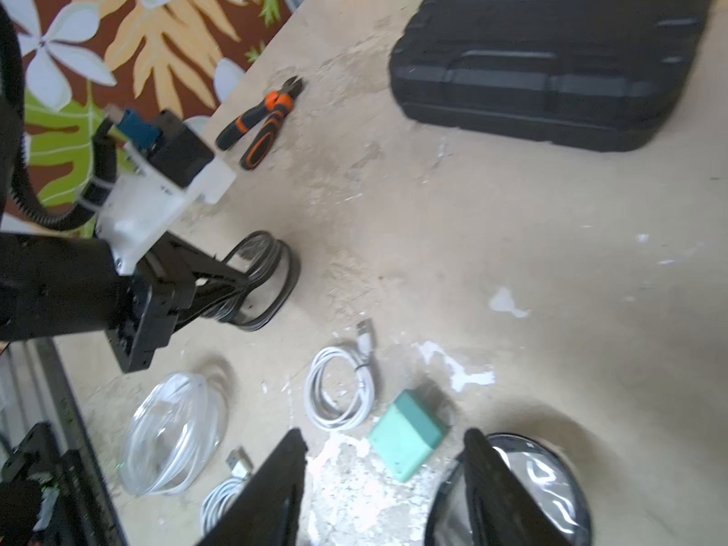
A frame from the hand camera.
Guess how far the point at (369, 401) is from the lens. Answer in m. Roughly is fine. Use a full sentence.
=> The point at (369, 401) sits 0.25 metres from the camera.
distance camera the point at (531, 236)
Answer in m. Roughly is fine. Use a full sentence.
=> Looking through the camera, the point at (531, 236) is about 0.26 metres away.
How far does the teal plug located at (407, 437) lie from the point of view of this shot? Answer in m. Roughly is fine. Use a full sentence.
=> In this image, the depth of the teal plug located at (407, 437) is roughly 0.22 metres.
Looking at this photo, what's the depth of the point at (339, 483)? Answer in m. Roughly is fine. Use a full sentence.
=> From the lens, the point at (339, 483) is about 0.25 metres away.
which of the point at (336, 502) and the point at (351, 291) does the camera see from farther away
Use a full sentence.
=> Of the point at (336, 502) and the point at (351, 291), the one sitting further away is the point at (351, 291).
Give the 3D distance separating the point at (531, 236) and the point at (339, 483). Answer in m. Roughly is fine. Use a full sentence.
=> The distance from the point at (531, 236) to the point at (339, 483) is 0.25 metres.
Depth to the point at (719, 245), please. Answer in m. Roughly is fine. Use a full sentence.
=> The estimated depth of the point at (719, 245) from the camera is 0.20 metres.
